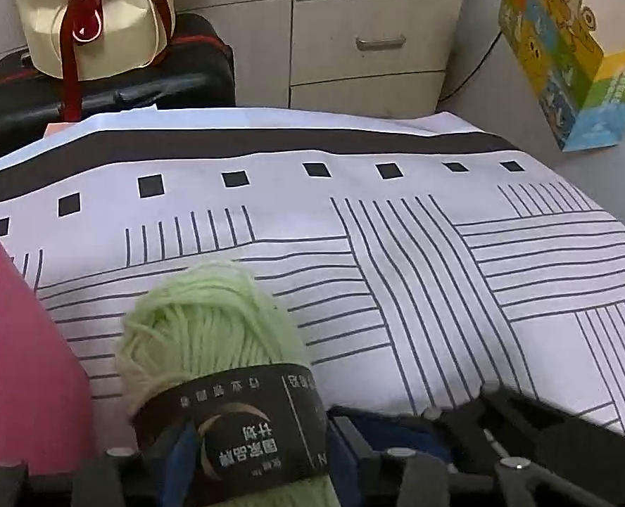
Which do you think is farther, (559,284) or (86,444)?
(559,284)

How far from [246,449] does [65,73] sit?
54.7 centimetres

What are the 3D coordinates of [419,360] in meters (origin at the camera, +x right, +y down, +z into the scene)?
(0.055, 0.053, 0.257)

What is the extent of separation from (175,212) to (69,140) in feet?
0.367

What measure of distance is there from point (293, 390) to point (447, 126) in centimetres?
32.2

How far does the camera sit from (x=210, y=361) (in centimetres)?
17.5

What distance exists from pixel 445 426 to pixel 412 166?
229mm

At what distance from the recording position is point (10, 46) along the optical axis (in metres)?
0.677

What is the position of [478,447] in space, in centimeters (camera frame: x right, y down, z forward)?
(5.8, 6.4, 16.4)

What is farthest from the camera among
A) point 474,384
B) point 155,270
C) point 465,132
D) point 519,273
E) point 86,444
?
point 465,132

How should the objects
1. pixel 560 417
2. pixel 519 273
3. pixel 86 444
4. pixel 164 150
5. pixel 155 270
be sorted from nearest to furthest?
pixel 560 417, pixel 86 444, pixel 155 270, pixel 519 273, pixel 164 150

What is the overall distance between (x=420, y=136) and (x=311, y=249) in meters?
0.168

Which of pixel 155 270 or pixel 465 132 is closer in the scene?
pixel 155 270

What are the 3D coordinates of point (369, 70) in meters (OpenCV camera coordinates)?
(0.118, -0.363, 0.996)

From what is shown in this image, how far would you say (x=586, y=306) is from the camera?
0.299 m

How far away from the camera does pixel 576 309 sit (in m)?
0.297

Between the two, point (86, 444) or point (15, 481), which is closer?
point (15, 481)

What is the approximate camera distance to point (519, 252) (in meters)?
0.318

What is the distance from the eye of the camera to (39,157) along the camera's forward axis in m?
0.335

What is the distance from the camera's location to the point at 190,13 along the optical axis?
726 mm

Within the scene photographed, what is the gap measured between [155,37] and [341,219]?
0.415 metres

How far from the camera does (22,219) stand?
304 millimetres

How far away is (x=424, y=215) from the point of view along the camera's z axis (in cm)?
33.1
